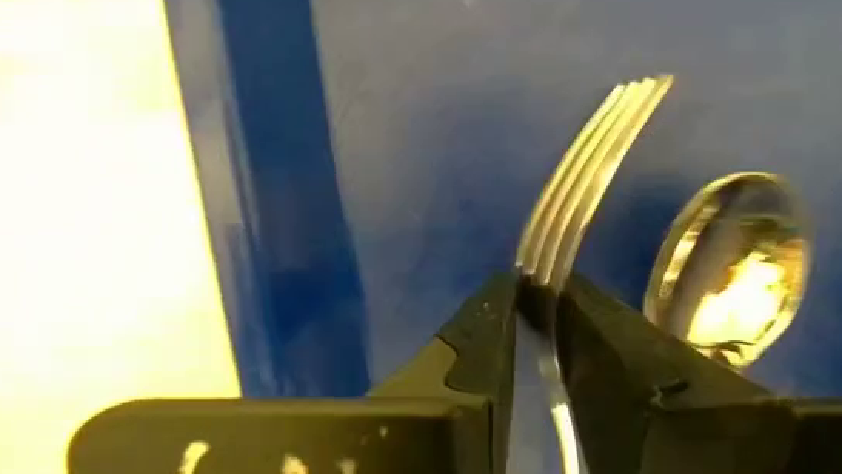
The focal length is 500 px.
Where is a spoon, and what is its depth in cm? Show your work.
Pixel: (728, 260)
Endpoints: (668, 231), (803, 295)
Size in the image = √((803 − 668)² + (295 − 231)²) = 149 px
Actual size ≈ 3.1 cm
Depth = focal length × actual size ÷ size in the image = 500 × 3.1 ÷ 149 = 10.4 cm
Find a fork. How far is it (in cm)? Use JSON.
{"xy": [596, 159], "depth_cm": 11.0}
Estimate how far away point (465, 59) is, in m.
0.11
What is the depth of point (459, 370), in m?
0.06
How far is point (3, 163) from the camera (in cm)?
10.8
